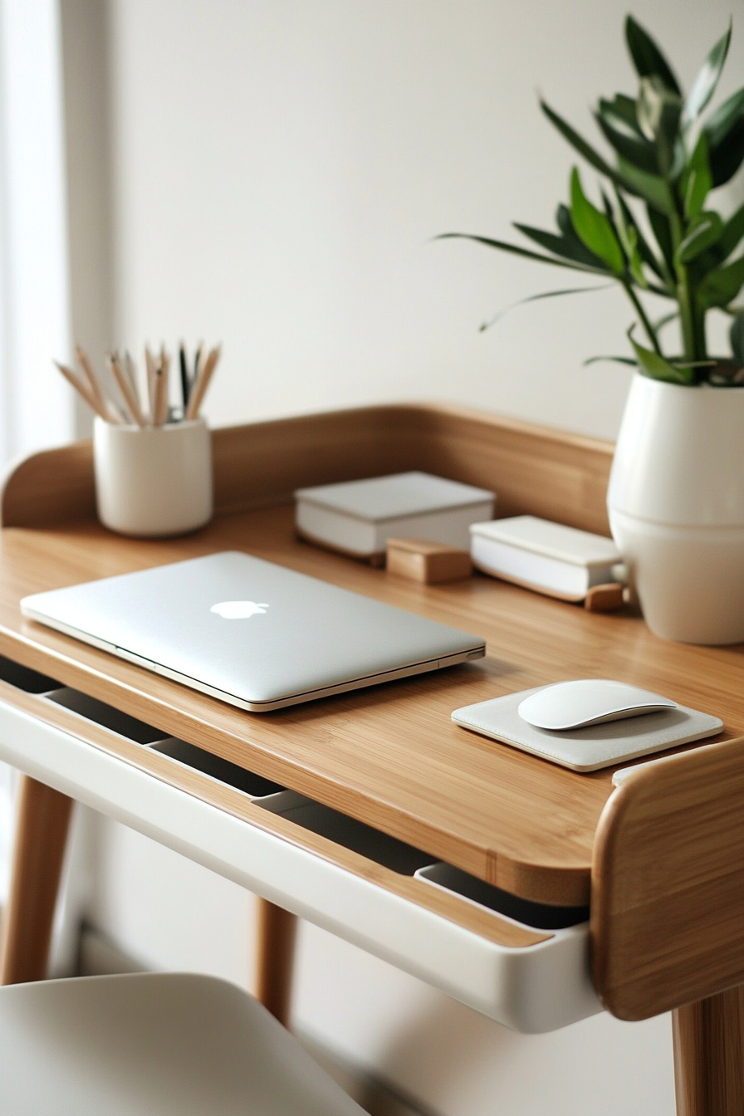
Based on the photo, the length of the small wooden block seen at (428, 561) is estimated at 0.2 ft.
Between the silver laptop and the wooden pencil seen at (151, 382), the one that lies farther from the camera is the wooden pencil.
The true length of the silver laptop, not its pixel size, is 1.0 ft.
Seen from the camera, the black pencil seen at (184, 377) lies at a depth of 5.8 ft.
